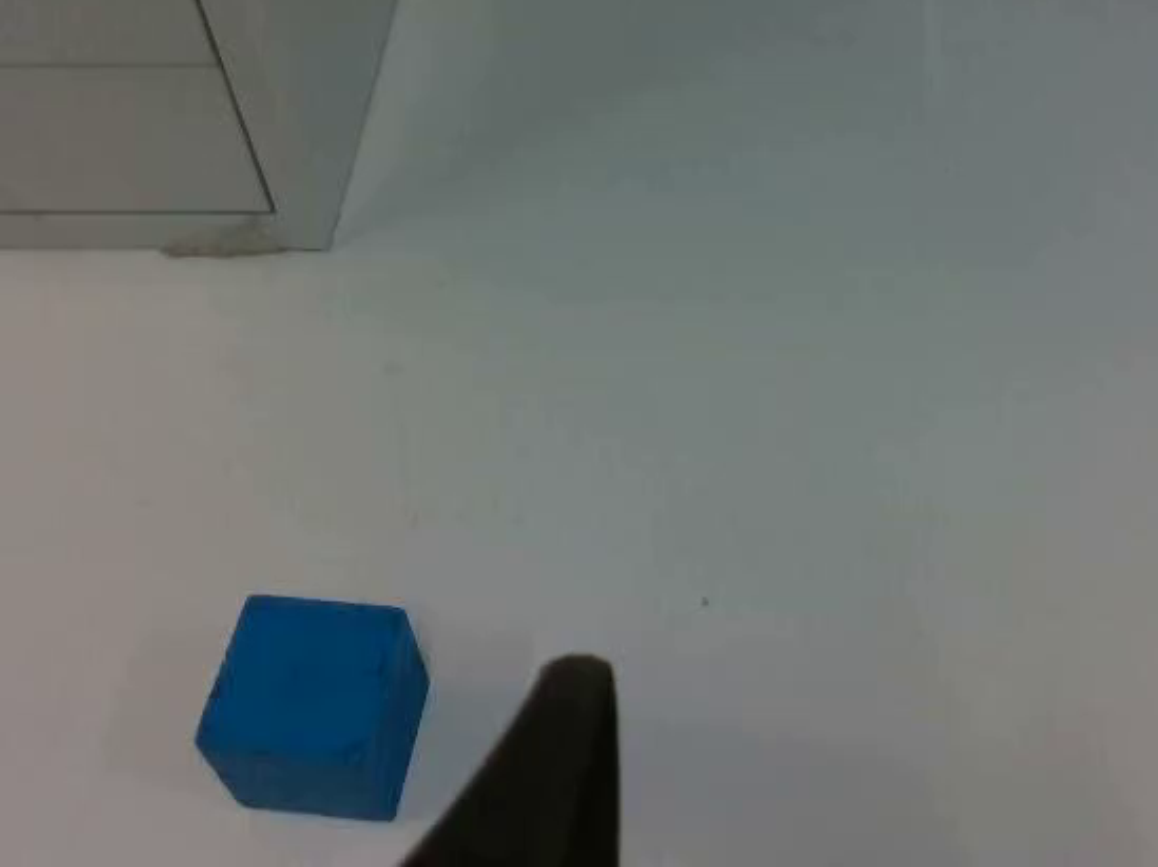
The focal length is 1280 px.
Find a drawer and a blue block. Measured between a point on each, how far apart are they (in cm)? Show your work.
Drawer: at (95, 140), depth ≈ 51.2 cm
Blue block: at (311, 718), depth ≈ 36.4 cm
Difference in the image plane ≈ 22.9 cm
Depth difference = 51.2 - 36.4 = 14.8 cm
Total distance = √(difference in the image plane² + depth difference²) = √(22.9² + 14.8²) = 27.3 cm
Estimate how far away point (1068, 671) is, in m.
0.422
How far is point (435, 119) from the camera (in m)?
0.618
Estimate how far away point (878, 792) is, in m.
0.397
